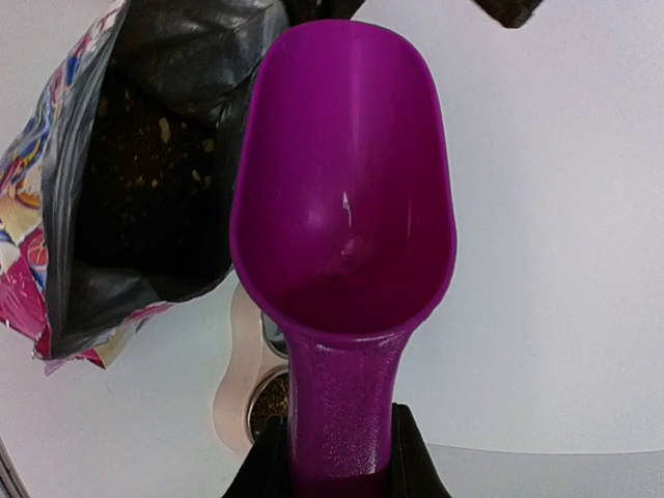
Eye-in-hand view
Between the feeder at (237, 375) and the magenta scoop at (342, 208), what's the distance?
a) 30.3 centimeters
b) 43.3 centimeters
b

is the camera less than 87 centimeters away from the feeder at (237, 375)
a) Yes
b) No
a

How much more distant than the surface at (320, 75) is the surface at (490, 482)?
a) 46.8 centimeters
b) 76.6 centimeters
a

